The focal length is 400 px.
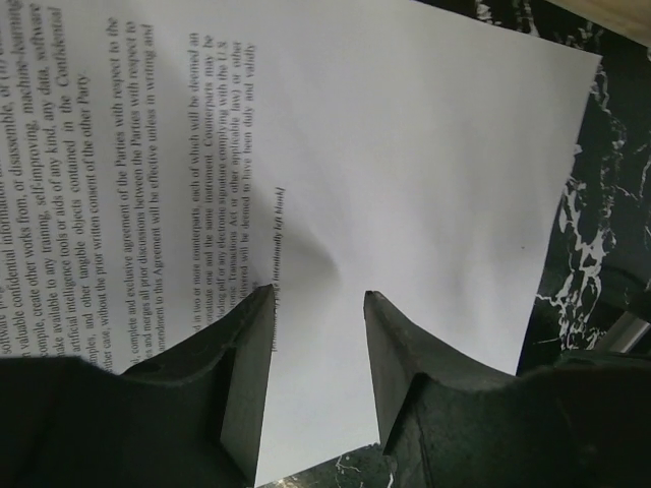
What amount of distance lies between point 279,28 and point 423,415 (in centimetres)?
11.7

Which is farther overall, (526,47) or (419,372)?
(526,47)

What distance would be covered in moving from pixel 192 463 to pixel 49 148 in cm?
9.1

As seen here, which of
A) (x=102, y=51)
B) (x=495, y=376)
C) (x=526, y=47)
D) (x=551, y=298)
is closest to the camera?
(x=495, y=376)

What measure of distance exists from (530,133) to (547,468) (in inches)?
7.69

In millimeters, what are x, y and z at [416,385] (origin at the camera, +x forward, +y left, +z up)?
(75, -17, -26)

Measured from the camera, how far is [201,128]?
0.122m

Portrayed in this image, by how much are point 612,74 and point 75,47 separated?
0.827 ft

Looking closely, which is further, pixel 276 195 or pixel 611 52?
pixel 611 52

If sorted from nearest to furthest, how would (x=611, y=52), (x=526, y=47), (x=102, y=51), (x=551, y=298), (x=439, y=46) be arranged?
(x=102, y=51) → (x=439, y=46) → (x=526, y=47) → (x=611, y=52) → (x=551, y=298)

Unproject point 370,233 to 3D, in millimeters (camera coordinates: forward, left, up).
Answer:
(168, -18, 6)

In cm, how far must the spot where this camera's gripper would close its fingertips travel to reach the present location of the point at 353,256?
2.7

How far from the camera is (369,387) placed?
7.87 inches

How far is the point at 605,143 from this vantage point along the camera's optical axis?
0.232 meters

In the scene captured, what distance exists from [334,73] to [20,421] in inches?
5.23

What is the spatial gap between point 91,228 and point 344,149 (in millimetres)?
89

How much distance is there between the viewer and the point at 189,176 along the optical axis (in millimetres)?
125

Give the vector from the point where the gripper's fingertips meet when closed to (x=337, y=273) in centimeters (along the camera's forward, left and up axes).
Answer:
(1.7, -0.6, 0.8)

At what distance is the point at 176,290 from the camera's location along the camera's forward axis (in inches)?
5.29

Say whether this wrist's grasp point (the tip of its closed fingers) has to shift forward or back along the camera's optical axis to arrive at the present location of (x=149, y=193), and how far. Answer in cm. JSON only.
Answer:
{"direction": "back", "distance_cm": 2.9}

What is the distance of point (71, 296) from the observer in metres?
0.119

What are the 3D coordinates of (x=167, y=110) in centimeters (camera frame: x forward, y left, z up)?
(11.6, 4.7, 4.0)

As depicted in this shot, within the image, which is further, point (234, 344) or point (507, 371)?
point (507, 371)

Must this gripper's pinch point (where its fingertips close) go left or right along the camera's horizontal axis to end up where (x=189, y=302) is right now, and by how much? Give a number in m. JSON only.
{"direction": "left", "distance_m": 0.046}

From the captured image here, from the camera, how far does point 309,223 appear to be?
0.499 ft

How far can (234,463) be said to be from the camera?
0.085m

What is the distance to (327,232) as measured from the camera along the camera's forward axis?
0.157 m
